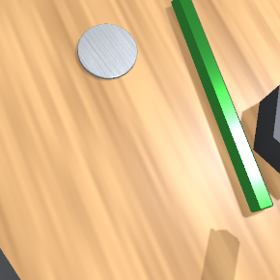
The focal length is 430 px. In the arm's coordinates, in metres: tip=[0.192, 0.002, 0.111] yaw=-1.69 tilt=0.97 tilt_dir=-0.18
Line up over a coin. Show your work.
Coin: at (107, 51)
Where the gripper would land if it went straight down: (109, 206)
Gap right in the picture ≈ 0.001 m
Gap up in the picture ≈ 0.054 m
Picture right, in the arm's axes = (cos(yaw), sin(yaw)) = (cos(-1.69), sin(-1.69)) = (-0.119, -0.993)
Picture up, in the arm's axes = (-sin(yaw), cos(yaw)) = (0.993, -0.119)
Move = gap right × picture right + gap up × picture up = 0.001 × (-0.119, -0.993) + 0.054 × (0.993, -0.119) = (0.054, -0.007) m
New position = tip + move = (0.192, 0.002) + (0.054, -0.007) = (0.246, -0.005) m
Distance to move = √(0.054² + (-0.007)²) = 0.054 m
Already lined up (within 0.02 m)? 0.054 ≥ 0.02, so no
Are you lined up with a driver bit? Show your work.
Driver bit: at (222, 105)
Where the gripper would land if it went straight down: (109, 206)
Gap right in the picture ≈ 0.039 m
Gap up in the picture ≈ 0.032 m
Picture right, in the arm's axes = (cos(yaw), sin(yaw)) = (cos(-1.69), sin(-1.69)) = (-0.119, -0.993)
Picture up, in the arm's axes = (-sin(yaw), cos(yaw)) = (0.993, -0.119)
Move = gap right × picture right + gap up × picture up = 0.039 × (-0.119, -0.993) + 0.032 × (0.993, -0.119) = (0.027, -0.043) m
New position = tip + move = (0.192, 0.002) + (0.027, -0.043) = (0.219, -0.041) m
Distance to move = √(0.027² + (-0.043)²) = 0.051 m
Lined up (within 0.02 m)? 0.051 ≥ 0.02, so no
